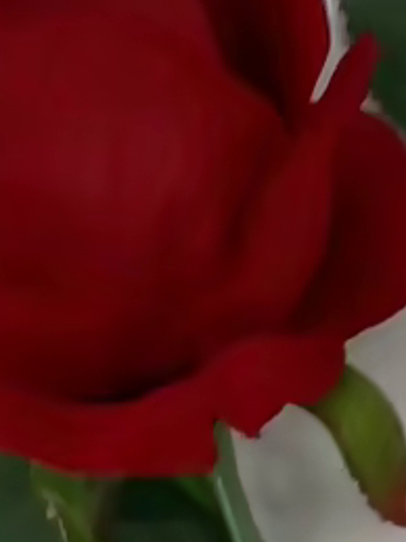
Length of the straight line joining the spot at (x=367, y=101) and the spot at (x=114, y=120)? [centimetres] A rough figure will do. Leave out the unit.
=> 6
In three-dimensional space, how far apart are the spot at (x=88, y=193) and the spot at (x=84, y=82)? [centimetres] A rough figure will do. Leave out the unit.
=> 1
Work out how far the spot at (x=88, y=193) is from the camera's viewpoint. [centimetres] A rough figure will do. Leave out the unit.
=> 9
I need to know: is the spot at (x=367, y=101) over 9 cm from the camera? (yes/no)
=> Yes.
For this image, determine the depth of the spot at (x=84, y=82). [centimetres] A rough figure will do. Leave out the unit.
=> 9
Guess how far the spot at (x=114, y=120) is from the lens. [centimetres] A rough figure will do. Leave out the unit.
=> 9
